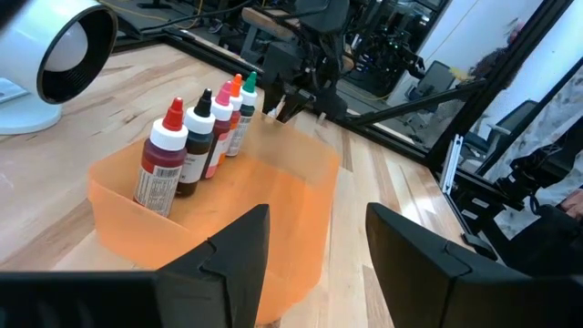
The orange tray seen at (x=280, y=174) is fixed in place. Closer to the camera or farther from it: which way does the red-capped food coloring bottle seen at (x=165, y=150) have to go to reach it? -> Farther
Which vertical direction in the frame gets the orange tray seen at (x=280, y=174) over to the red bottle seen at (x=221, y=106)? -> Up
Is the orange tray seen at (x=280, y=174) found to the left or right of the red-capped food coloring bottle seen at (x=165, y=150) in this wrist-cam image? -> Right
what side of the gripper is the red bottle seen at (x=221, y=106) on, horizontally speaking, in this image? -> Left
